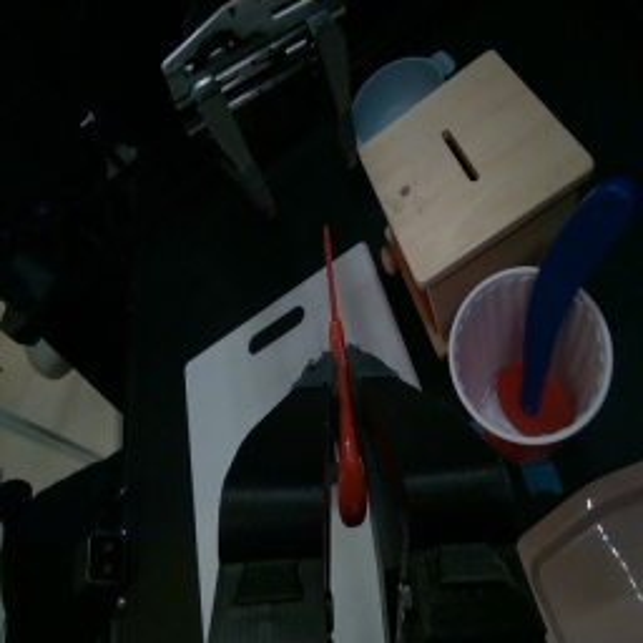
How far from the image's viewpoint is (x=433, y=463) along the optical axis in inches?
2.97

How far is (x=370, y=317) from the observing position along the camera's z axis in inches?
18.54

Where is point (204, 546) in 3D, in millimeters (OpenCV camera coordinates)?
(-133, 190, 439)

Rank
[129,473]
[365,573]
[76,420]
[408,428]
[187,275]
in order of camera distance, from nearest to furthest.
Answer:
1. [408,428]
2. [365,573]
3. [129,473]
4. [187,275]
5. [76,420]

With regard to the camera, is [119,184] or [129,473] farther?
[119,184]

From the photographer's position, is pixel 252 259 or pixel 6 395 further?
pixel 6 395

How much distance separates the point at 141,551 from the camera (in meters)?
0.469

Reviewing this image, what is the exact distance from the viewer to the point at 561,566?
0.307 meters

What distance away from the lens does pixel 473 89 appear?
1.292ft

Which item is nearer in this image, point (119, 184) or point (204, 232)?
point (204, 232)

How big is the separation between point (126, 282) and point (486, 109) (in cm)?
62.6

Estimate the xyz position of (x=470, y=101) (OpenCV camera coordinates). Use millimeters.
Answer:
(146, -162, 388)

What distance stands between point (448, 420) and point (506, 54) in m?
0.608

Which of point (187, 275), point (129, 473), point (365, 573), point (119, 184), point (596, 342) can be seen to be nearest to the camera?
point (596, 342)

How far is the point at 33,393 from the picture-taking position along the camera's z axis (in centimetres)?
191.3

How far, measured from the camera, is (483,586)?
0.067m

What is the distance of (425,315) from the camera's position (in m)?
0.434

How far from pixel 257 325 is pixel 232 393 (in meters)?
0.077

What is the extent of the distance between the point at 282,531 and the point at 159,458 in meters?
0.504

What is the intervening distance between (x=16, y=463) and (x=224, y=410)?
1.808 m

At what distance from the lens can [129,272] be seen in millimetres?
721

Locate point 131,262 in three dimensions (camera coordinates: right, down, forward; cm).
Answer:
(-35.7, -8.0, 73.0)

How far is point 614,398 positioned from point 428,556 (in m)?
0.358
